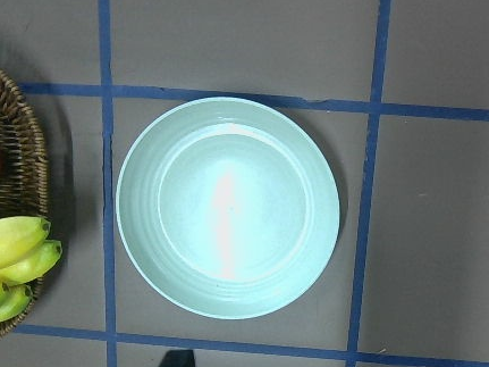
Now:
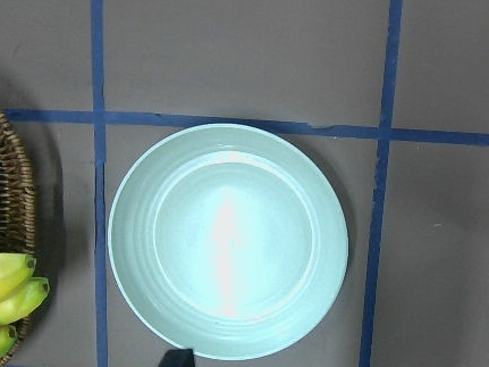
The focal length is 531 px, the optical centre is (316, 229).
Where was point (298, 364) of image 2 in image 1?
[293, 324]
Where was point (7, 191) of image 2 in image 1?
[20, 160]
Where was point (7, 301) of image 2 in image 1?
[23, 261]
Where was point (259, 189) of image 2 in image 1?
[256, 159]
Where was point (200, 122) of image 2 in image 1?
[201, 95]
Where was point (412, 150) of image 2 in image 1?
[401, 124]
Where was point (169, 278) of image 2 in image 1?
[173, 243]
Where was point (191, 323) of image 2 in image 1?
[193, 285]
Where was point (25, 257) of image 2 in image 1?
[41, 220]
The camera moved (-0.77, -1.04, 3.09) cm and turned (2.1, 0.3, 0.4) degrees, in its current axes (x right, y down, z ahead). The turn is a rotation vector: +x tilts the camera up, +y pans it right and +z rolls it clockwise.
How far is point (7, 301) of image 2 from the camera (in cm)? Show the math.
Match in image 1: (23, 261)
Lens distortion: small
With the camera's turn undone = (23, 261) rotated by (-2.1, -0.3, -0.4) degrees = (19, 283)
Parallax in y = 283 − 301 = -18 px
Pixels from centre = 283 − 229 = 54 px
Depth = (focal length × move down − pixels from centre × move ahead) / parallax = (531 × (-1.04) − 54 × 3.09) / (-18) = (-552.24 − 166.86) / (-18) = -719.1 / (-18) = 40.0 cm
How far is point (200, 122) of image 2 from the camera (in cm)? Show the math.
Match in image 1: (201, 95)
Lens distortion: small
With the camera's turn undone = (201, 95) rotated by (-2.1, -0.3, -0.4) degrees = (198, 116)
Parallax in y = 116 − 122 = -6 px, too small to triangulate
Depth ≈ 44.4 cm
